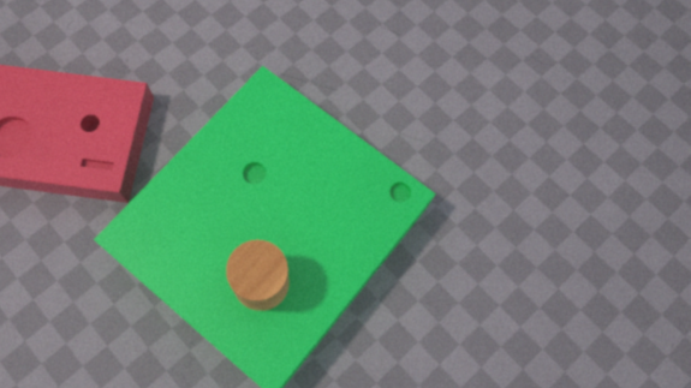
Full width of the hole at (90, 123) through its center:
1.3 cm
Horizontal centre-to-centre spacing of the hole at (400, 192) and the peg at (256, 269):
9.9 cm
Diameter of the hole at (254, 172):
1.4 cm
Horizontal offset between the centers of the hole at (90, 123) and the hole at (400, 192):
20.0 cm
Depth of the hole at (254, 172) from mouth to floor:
0.5 cm
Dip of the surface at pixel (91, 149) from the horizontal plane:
0°
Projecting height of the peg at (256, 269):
3.6 cm
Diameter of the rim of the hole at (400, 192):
1.3 cm
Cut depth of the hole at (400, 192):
0.5 cm
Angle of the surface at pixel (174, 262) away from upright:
90°
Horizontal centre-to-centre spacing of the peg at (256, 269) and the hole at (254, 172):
6.7 cm
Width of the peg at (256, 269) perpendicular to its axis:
3.2 cm
